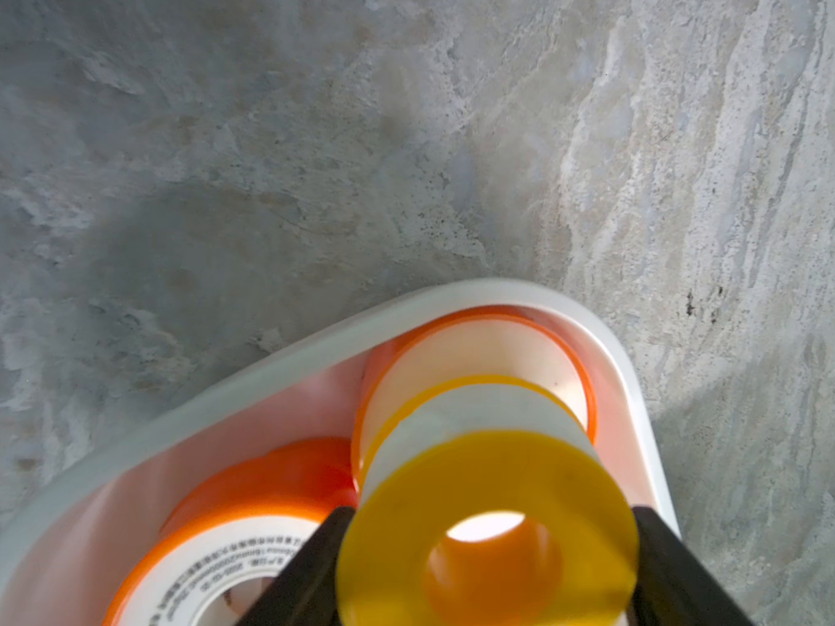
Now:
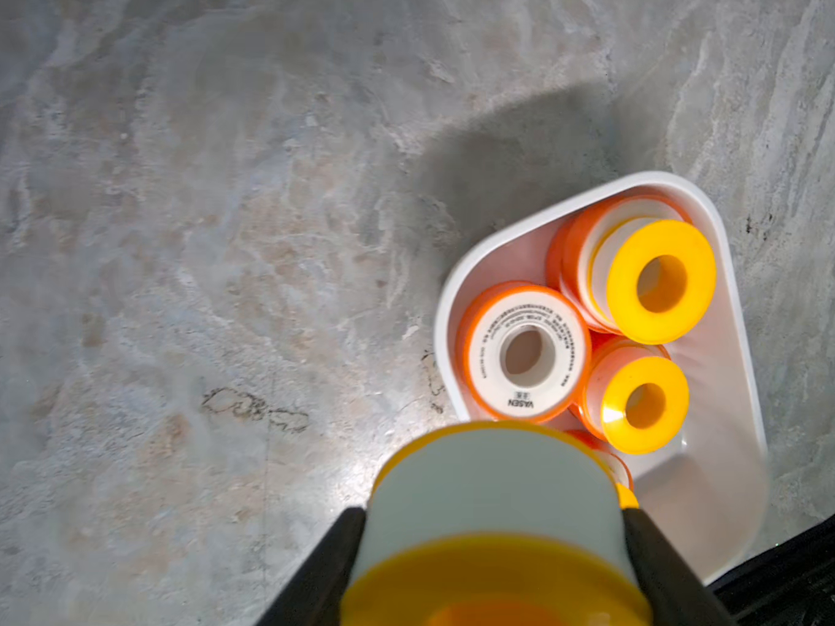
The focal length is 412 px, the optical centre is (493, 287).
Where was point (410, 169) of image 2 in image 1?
[65, 256]
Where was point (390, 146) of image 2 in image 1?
[10, 215]
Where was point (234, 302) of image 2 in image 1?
out of view
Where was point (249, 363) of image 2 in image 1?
out of view
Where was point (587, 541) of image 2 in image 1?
moved
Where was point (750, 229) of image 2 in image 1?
[691, 310]
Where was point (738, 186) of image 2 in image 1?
[673, 250]
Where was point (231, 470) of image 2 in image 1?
out of view
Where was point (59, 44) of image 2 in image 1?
out of view
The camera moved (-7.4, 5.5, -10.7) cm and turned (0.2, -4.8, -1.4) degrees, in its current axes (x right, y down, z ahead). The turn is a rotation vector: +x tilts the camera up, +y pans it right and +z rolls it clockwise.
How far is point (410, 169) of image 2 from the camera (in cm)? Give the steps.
Same point in image 1: (65, 256)
Lens distortion: small
Corrected for the turn = (65, 256) rotated by (-0.2, 4.8, 1.4) degrees = (132, 251)
Shift in x = 132 − 410 = -278 px
Pixels from centre = 132 − 493 = -361 px
Depth = (focal length × move right − pixels from centre × move ahead) / shift = (412 × (-7.4) − (-361) × (-10.7)) / (-278) = (-3048.8 − 3862.7) / (-278) = -6911.5 / (-278) = 24.9 cm
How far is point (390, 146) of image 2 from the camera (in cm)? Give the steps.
Same point in image 1: (10, 215)
Lens distortion: small, but non-square pixels can throw off triangulation
Depth ≈ 24.4 cm
